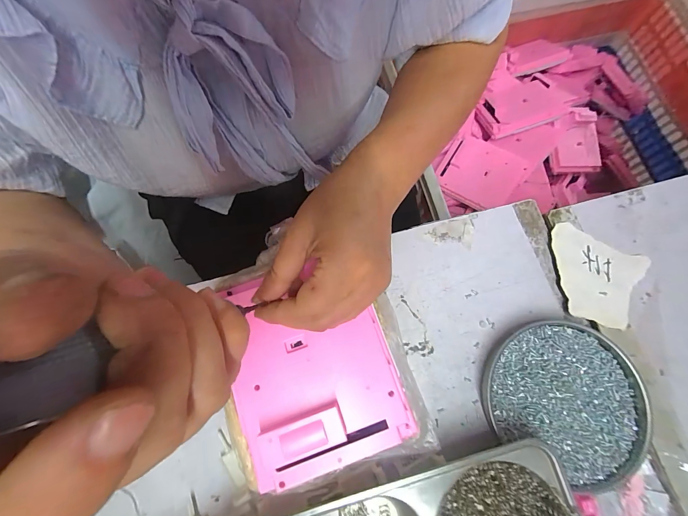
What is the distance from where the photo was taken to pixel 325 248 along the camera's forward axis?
0.590 ft

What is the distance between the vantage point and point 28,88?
0.555 feet

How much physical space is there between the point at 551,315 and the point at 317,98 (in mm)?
303

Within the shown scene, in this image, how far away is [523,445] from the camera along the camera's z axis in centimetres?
25.1

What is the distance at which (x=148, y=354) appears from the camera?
8.3 centimetres

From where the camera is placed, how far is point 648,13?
89.7 centimetres

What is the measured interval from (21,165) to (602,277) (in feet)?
1.65

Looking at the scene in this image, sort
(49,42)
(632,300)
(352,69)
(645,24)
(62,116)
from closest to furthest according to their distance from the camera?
(49,42) → (62,116) → (352,69) → (632,300) → (645,24)

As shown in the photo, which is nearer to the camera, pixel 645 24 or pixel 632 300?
pixel 632 300

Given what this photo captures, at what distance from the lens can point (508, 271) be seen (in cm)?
32.5

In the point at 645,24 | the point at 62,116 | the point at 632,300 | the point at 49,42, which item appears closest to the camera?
the point at 49,42

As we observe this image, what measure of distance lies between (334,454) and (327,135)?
260 mm

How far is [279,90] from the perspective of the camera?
0.22m

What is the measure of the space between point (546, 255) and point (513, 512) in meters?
0.23

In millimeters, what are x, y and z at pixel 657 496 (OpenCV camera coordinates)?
(274, 209, 271)

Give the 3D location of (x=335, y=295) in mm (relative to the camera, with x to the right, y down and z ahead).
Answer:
(-5, 22, 180)

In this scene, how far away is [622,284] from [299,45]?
14.48 inches

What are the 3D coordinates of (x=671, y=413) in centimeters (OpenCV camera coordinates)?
(30.1, 14.4, 28.5)

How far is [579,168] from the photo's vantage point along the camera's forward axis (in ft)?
2.50

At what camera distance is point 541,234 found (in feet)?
1.10

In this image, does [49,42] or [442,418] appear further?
[442,418]

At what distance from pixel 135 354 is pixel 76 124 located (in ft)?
0.64
